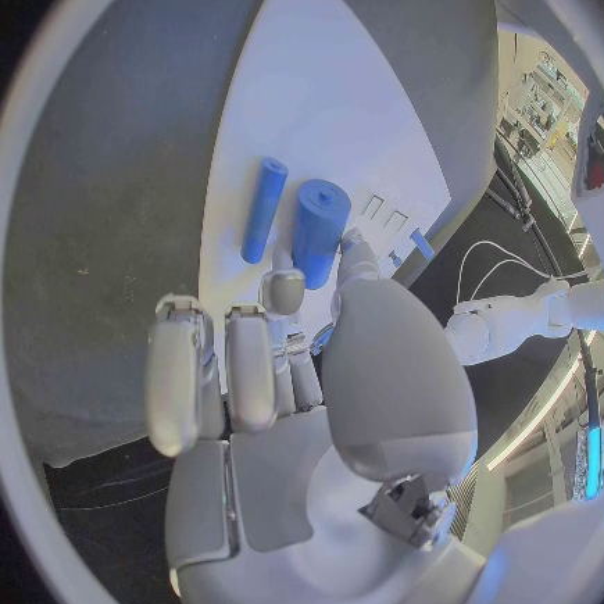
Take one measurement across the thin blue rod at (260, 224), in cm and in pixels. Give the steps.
Actual size: about 5.0 cm
Edges: (251, 263), (276, 161)
Apparent size = sqrt((276 - 251)^2 + (263 - 161)^2) = 105 px
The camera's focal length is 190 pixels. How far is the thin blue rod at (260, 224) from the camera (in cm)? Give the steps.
Depth = focal length * actual size / apparent size = 190 * 5.0 / 105 = 9.0 cm
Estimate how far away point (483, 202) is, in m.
0.545
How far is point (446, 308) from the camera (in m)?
0.711
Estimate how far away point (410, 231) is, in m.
0.277
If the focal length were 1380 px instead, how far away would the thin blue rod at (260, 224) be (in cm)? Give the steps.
Depth = focal length * actual size / apparent size = 1380 * 5.0 / 105 = 65.7 cm
